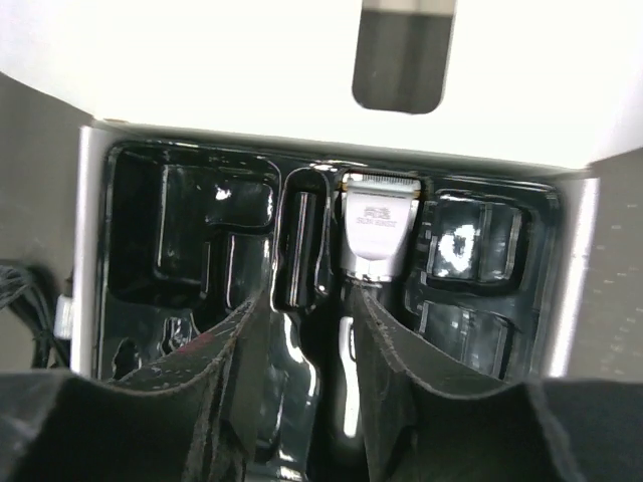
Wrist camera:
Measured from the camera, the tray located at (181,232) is 11 inches away.
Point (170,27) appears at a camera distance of 8 inches.
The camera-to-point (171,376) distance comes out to 3 inches.
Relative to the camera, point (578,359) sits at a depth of 10 inches.
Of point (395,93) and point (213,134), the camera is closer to point (213,134).
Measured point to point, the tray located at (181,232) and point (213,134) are 3 inches apart.
